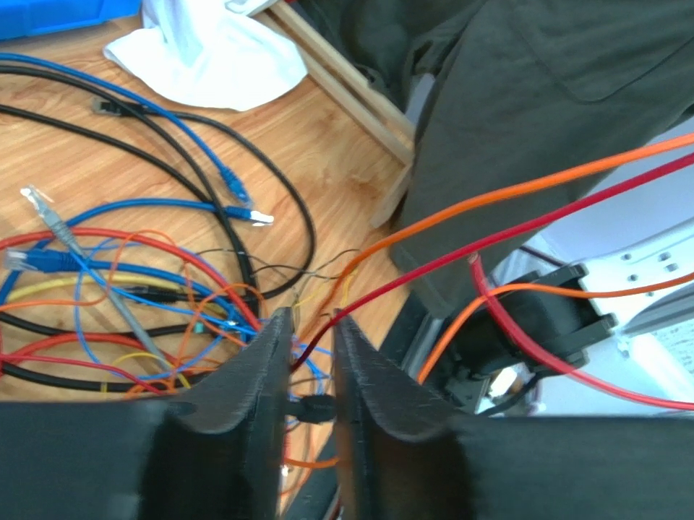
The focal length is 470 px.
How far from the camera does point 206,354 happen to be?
0.34 m

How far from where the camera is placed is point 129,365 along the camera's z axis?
0.32m

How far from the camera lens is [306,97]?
22.51 inches

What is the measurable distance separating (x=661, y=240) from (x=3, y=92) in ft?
1.78

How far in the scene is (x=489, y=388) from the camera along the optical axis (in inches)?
19.89

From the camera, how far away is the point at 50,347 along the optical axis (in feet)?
0.95

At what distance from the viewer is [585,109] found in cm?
38.3

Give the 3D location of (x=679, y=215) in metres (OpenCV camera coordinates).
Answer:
(0.435, -0.058, 0.642)

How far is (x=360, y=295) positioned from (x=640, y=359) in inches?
20.65

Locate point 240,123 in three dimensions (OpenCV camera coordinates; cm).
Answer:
(-11.2, -14.3, 48.7)

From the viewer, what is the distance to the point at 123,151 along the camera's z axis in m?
0.39

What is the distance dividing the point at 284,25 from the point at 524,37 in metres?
0.28

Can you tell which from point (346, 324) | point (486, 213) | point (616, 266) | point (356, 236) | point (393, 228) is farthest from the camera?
point (393, 228)

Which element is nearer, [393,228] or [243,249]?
[243,249]

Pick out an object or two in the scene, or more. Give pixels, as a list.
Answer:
- taut red cable [549,219]

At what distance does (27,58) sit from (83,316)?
0.725 feet

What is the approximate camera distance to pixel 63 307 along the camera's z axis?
0.31 meters

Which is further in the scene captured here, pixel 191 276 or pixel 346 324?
pixel 191 276
